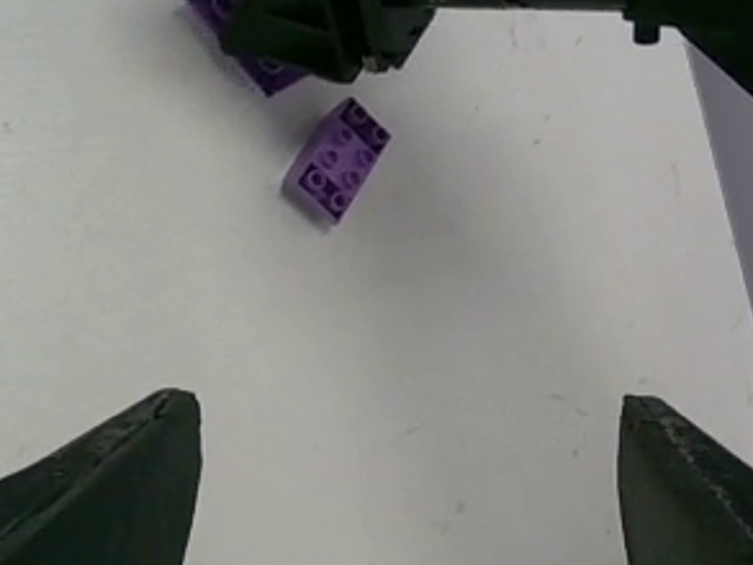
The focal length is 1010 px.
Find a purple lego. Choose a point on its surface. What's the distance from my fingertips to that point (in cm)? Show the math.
Where the fingertips would meet: at (404, 416), depth ≈ 14.9 cm
Purple lego: at (332, 170), depth ≈ 51.2 cm
Forward = object depth − fingertip depth = 51.2 − 14.9 = 36.3 cm
Right of the fingertips ≈ -4.9 cm
Down from the fingertips ≈ -8.4 cm
Total distance = √(forward² + right² + down²) = √(36.3² + (-4.9)² + (-8.4)²) = 37.6 cm
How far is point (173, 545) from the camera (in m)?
0.136
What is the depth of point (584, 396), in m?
0.637
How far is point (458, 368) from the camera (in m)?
0.571
